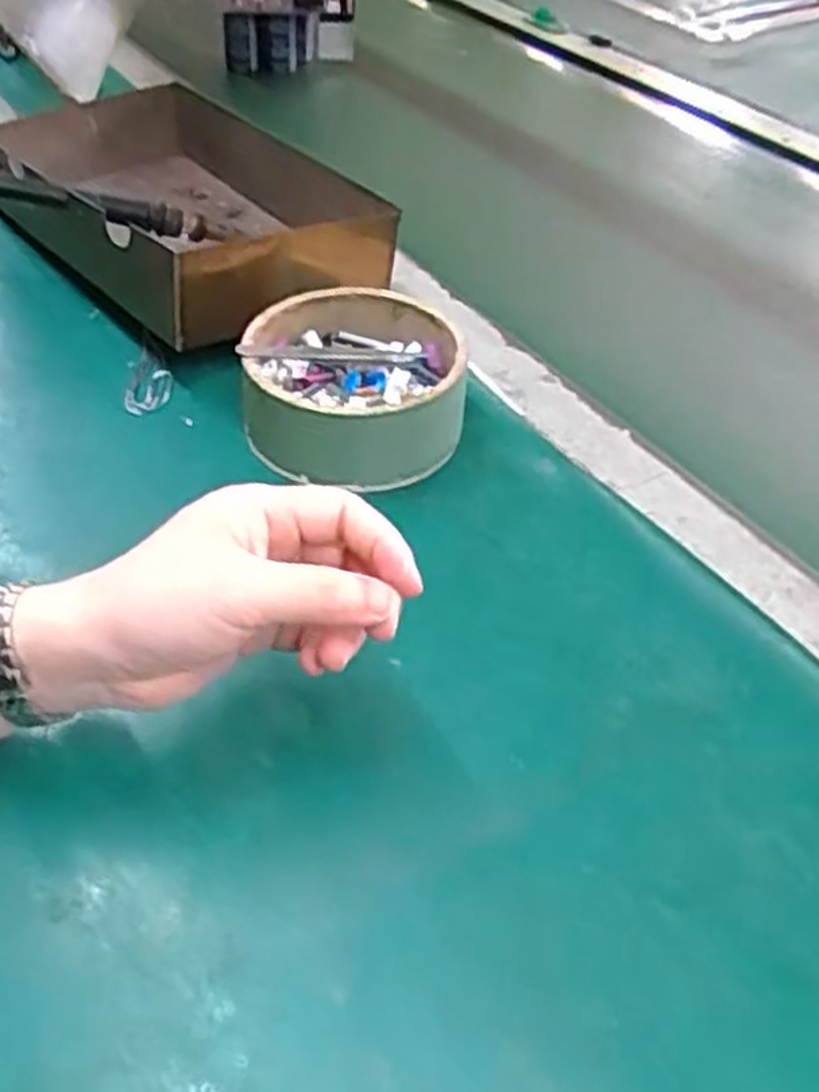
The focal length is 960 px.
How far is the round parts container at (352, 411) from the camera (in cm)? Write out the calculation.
Edges: (242, 389), (467, 389)
True size ≈ 12.5 cm
Apparent size = 467 - 242 = 225 px
Distance from the camera = focal length · true size / apparent size = 960 · 12.5 / 225 = 53.3 cm
